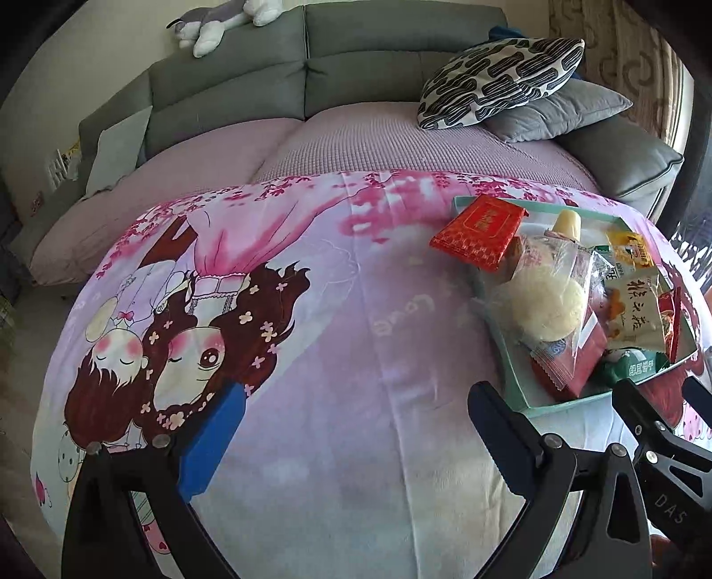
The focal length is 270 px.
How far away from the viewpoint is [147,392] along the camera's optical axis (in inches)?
7.49

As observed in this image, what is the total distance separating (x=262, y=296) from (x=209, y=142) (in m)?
0.76

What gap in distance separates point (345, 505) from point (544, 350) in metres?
0.16

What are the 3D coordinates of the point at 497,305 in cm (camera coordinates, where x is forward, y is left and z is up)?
(16.5, -9.6, 0.1)

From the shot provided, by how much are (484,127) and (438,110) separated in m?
0.11

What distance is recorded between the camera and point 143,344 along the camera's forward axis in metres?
0.22

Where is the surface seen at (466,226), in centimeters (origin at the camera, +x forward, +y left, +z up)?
(21.9, -9.8, 7.0)

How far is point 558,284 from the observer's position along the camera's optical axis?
5.19 inches

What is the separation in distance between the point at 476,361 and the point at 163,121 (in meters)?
1.34

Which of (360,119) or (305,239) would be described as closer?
(305,239)

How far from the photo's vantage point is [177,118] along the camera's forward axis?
2.404 ft

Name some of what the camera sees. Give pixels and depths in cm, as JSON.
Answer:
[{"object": "mauve textured throw", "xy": [356, 143], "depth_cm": 44.0}, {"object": "pink cartoon-printed cloth", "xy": [365, 312], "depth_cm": 22.1}]

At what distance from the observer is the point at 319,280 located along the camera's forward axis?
247 mm

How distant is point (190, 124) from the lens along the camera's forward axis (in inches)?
29.29

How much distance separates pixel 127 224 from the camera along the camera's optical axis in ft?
1.50

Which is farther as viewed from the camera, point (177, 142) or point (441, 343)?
point (177, 142)

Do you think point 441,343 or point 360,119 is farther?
point 360,119

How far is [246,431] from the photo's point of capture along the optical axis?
17.0 centimetres
